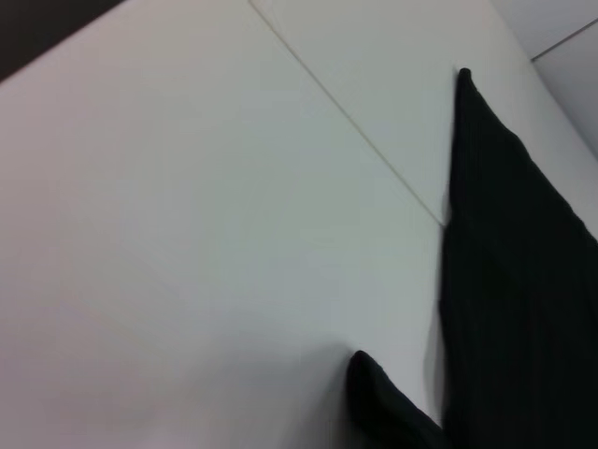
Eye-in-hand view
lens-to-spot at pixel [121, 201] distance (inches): 9
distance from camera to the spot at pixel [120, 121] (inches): 9
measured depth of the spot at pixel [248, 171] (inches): 11
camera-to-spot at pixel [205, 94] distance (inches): 11
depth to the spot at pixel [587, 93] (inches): 35
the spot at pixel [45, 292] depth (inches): 7
